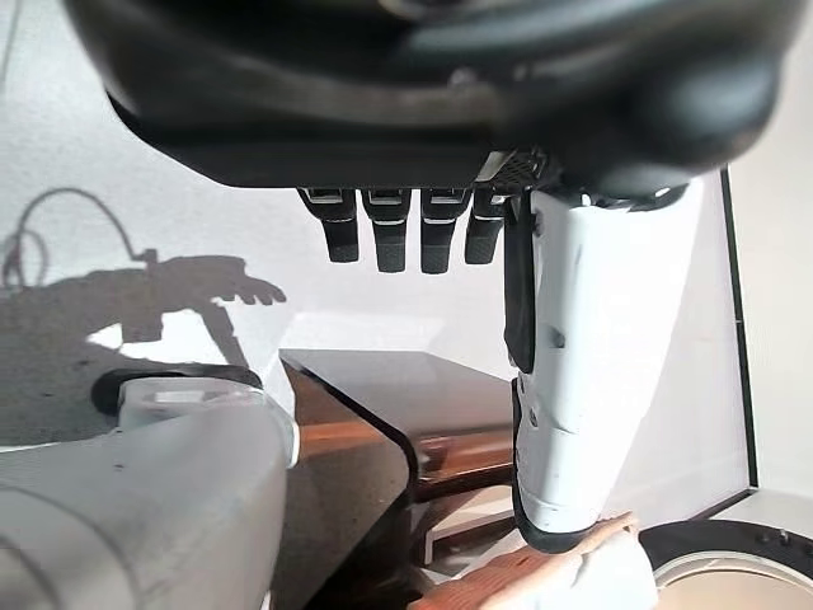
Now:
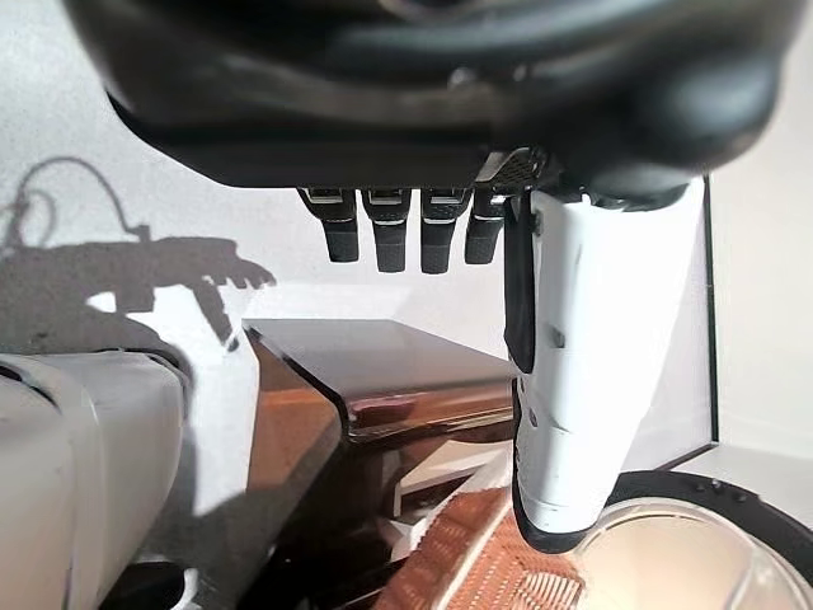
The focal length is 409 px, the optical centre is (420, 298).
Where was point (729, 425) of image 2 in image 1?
[767, 468]
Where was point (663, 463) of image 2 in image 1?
[702, 510]
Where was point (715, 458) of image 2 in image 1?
[757, 504]
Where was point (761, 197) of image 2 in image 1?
[790, 232]
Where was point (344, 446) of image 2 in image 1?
[411, 491]
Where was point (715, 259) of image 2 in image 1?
[744, 294]
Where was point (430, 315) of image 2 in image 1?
[462, 348]
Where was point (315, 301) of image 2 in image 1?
[349, 332]
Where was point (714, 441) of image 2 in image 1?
[753, 486]
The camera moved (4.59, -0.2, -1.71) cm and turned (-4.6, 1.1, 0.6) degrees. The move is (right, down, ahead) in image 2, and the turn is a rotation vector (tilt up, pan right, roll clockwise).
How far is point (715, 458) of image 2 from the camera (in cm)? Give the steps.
In image 1: (757, 504)
Lens distortion: small
Corrected for the turn = (757, 504) rotated by (4.6, -1.1, -0.6) degrees = (734, 458)
Shift in x = 734 − 715 = 19 px
Pixels from centre = 734 − 420 = 314 px
Depth = (focal length × move right − pixels from centre × move ahead) / shift = (409 × 4.59 − 314 × (-1.71)) / 19 = (1877.31 − (-536.94)) / 19 = 2414.25 / 19 = 127.1 cm
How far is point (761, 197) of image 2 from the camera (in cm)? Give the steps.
In image 1: (790, 232)
Lens distortion: small
Corrected for the turn = (790, 232) rotated by (4.6, -1.1, -0.6) degrees = (781, 195)
Shift in x = 781 − 761 = 20 px
Pixels from centre = 781 − 420 = 361 px
Depth = (focal length × move right − pixels from centre × move ahead) / shift = (409 × 4.59 − 361 × (-1.71)) / 20 = (1877.31 − (-617.31)) / 20 = 2494.62 / 20 = 124.7 cm
